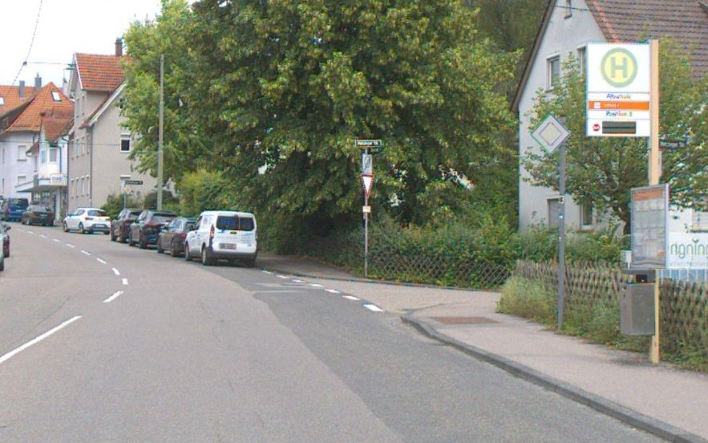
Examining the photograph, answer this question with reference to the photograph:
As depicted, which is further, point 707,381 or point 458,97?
point 458,97

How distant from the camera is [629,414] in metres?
11.1

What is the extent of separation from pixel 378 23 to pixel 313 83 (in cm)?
314

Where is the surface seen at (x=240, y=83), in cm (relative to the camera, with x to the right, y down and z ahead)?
(-389, -446, 4385)

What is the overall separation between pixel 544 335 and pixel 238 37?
2808 cm

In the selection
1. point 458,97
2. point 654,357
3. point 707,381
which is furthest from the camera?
point 458,97

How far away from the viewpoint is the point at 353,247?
4325cm

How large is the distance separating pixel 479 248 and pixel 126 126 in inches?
1654

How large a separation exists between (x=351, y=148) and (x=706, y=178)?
35.5 feet

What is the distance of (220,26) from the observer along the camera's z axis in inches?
1762

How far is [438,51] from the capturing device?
48.2m

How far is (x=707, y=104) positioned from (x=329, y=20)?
12.3m

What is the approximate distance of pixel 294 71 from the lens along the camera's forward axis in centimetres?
4240

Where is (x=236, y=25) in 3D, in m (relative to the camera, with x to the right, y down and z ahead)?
(-3.96, -6.31, 43.53)

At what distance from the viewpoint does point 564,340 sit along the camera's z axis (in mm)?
17447

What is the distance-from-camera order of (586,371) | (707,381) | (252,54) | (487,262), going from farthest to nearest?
(252,54), (487,262), (586,371), (707,381)

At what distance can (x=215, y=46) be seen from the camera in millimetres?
45587

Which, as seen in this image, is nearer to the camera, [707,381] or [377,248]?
[707,381]

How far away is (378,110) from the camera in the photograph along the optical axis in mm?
42692

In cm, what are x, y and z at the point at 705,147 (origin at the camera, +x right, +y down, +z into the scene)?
(1089, -222, 4147)

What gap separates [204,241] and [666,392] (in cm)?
3294

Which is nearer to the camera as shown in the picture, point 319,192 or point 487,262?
point 487,262

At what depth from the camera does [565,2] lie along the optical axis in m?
52.7
